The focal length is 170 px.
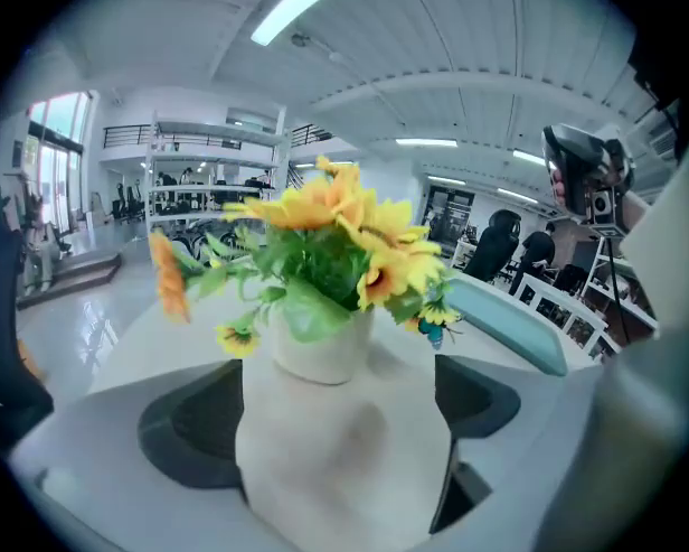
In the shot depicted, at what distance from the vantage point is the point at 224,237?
6.357ft

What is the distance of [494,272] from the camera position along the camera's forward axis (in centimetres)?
98.5

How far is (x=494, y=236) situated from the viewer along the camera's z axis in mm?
859

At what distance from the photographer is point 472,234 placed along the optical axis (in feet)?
10.723

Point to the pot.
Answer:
(317, 352)
